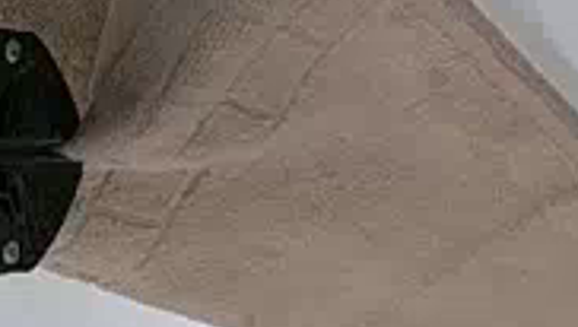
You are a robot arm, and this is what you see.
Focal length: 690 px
- Find the depth of the spot at pixel (277, 293). Give it in centimetres.
- 34 cm
- How far is the spot at pixel (319, 306) from me, looking through this camera (centimetres)?
- 35 cm
- Which of these two is further from the camera: the spot at pixel (319, 217), the spot at pixel (61, 322)?
- the spot at pixel (61, 322)
- The spot at pixel (115, 271) is how far from the camera (centimetres)?
- 31 cm
- i need the depth for the spot at pixel (157, 217)
Give it in centimetres.
- 30 cm
- Tell me how far it is between the spot at pixel (319, 306) and the spot at pixel (115, 271). Give it in centimetres.
- 10 cm
- please estimate depth for the spot at pixel (347, 214)
Give it in centimetres.
- 32 cm
